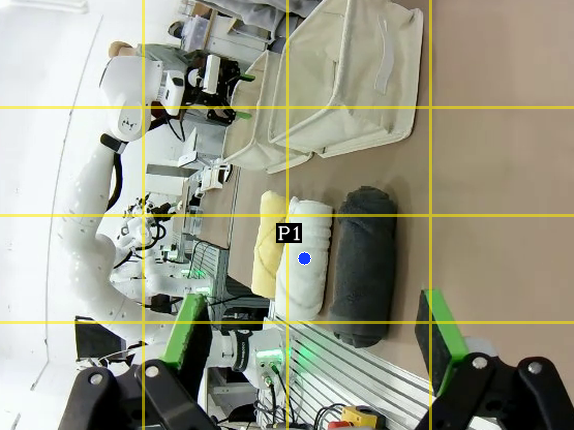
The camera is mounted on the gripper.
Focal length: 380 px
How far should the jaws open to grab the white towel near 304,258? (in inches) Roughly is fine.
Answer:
3 inches
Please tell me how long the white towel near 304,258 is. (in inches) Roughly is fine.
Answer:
8 inches
